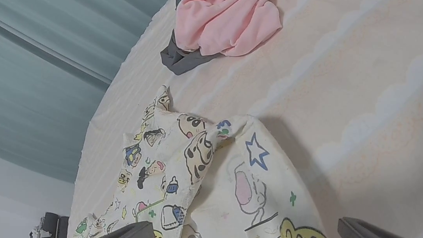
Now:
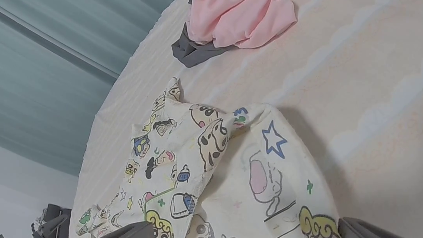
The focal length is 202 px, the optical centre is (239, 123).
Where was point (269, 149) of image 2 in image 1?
[252, 161]
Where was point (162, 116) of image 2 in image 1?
[152, 125]
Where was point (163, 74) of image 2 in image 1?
[153, 81]
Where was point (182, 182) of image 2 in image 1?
[171, 193]
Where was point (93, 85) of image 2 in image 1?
[87, 92]
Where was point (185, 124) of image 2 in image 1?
[173, 135]
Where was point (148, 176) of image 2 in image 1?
[140, 186]
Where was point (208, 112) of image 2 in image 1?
[195, 123]
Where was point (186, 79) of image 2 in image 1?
[175, 87]
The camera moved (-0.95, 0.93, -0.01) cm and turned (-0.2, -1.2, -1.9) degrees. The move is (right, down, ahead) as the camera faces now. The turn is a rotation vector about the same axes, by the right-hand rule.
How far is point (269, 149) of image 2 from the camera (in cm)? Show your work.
Same point in image 1: (252, 161)
Lens distortion: small
With the camera's turn undone = (252, 161) rotated by (0.2, 1.2, 1.9) degrees = (255, 161)
Shift in x = 255 − 269 = -14 px
Pixels from centre = 255 − 239 = 16 px
Depth = (focal length × move right − pixels from centre × move ahead) ÷ shift = (202 × (-0.95) − 16 × (-0.01)) ÷ (-14) = (-191.9 − (-0.16)) ÷ (-14) = -191.74 ÷ (-14) = 13.7 cm
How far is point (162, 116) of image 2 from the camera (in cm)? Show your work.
Same point in image 1: (152, 125)
Lens distortion: too large to triangulate
Depth by eye ≈ 32.6 cm
